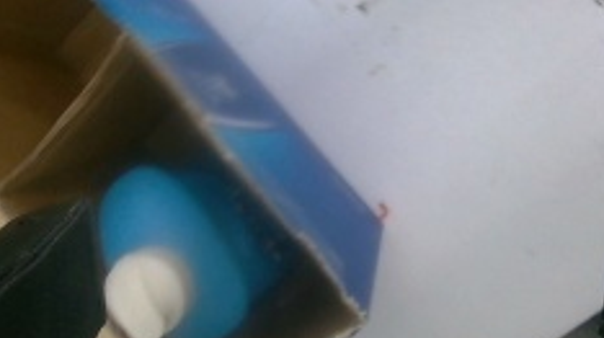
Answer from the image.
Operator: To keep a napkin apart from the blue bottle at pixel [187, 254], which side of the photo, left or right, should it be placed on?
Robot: Right
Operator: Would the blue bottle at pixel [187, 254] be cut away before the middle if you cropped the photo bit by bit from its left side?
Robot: Yes
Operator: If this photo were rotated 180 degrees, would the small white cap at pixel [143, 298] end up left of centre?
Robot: No
